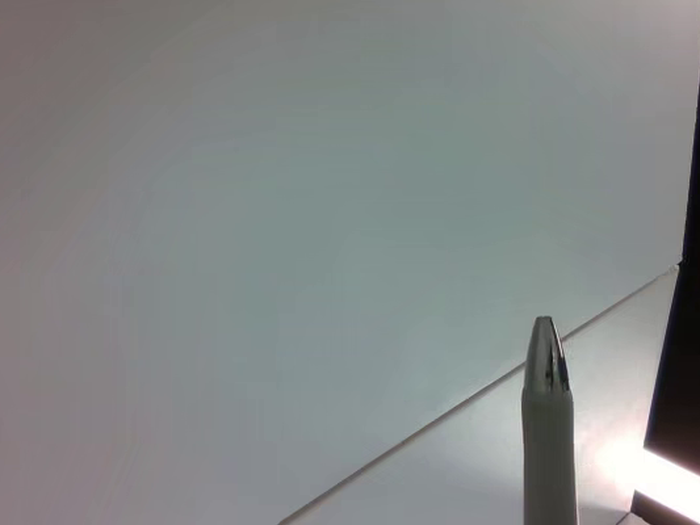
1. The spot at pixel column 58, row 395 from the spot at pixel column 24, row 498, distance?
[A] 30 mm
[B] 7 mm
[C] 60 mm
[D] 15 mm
[C] 60 mm
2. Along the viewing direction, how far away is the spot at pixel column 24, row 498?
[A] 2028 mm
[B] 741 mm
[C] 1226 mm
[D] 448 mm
[D] 448 mm
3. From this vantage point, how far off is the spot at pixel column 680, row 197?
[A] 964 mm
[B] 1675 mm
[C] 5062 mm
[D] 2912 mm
[A] 964 mm
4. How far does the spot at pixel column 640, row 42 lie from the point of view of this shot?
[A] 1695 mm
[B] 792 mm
[B] 792 mm
